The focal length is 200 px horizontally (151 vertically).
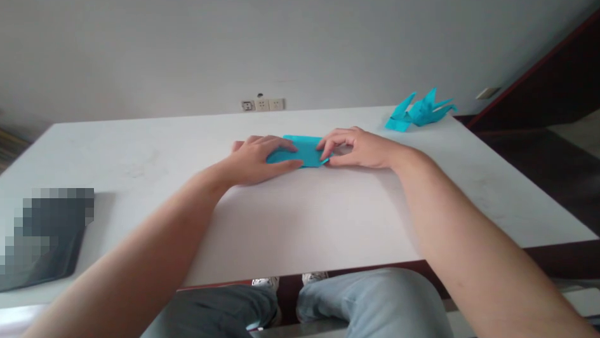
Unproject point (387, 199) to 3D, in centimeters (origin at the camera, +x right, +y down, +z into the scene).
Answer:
(13.6, 6.3, 30.9)

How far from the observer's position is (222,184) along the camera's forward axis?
25.7cm

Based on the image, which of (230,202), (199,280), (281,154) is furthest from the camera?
(281,154)

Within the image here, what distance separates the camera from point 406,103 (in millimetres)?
432

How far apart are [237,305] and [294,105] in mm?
1263

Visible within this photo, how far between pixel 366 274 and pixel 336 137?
0.441 metres

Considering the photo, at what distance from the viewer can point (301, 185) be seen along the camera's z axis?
32.0 centimetres

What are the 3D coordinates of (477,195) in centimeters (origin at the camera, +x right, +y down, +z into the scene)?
(28.5, 5.9, 32.6)

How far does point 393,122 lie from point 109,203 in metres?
0.543

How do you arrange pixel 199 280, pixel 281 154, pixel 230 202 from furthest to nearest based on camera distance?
pixel 281 154
pixel 230 202
pixel 199 280

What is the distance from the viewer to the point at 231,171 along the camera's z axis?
0.265 meters

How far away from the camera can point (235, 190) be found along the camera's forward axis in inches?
11.95

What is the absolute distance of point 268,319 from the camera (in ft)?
1.780

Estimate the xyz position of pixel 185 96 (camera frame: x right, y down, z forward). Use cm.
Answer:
(-64.2, -52.6, 116.5)

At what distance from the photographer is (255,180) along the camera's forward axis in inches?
11.42

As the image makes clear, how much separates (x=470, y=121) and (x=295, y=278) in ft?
5.732

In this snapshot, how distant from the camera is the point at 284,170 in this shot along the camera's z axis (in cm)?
30.5

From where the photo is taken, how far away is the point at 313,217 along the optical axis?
27.6 centimetres

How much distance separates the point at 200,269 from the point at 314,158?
0.906 feet

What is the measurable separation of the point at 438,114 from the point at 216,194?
497 millimetres

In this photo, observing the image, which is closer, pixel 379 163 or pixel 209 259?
pixel 209 259

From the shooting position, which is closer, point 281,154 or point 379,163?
point 379,163
